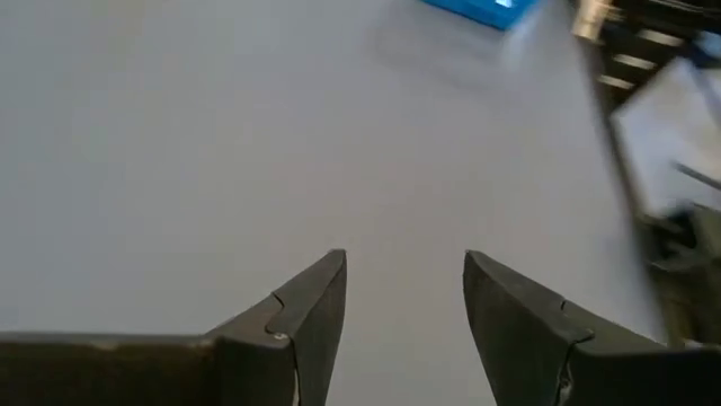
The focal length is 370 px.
Determine whether the spot at (245,323) is located at a distance greater than 10 cm from the camera. Write 1 for yes and 0 for no. 0
Depth estimate for the spot at (659,159), please. Roughly is fine. Tell me briefly. 159 cm or so.
I want to know how far the spot at (455,203) is from the spot at (408,44). Roughly is fine. Tell me briefly. About 20 cm, straight-line.
